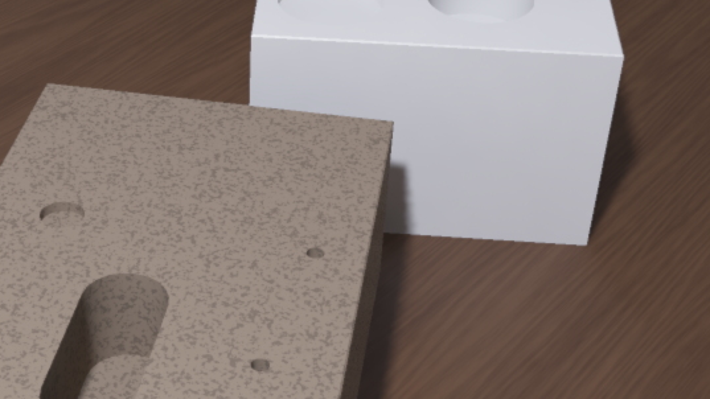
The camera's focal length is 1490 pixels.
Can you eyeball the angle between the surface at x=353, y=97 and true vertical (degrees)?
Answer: 0°.
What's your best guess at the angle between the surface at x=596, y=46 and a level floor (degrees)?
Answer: 1°.
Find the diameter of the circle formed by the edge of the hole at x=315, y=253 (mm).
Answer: 5 mm.
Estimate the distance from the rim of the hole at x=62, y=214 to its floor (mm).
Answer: 3 mm.
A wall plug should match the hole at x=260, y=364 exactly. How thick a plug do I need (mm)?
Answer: 5 mm.
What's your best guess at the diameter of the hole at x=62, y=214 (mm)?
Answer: 12 mm.
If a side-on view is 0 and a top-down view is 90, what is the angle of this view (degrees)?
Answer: 35°.
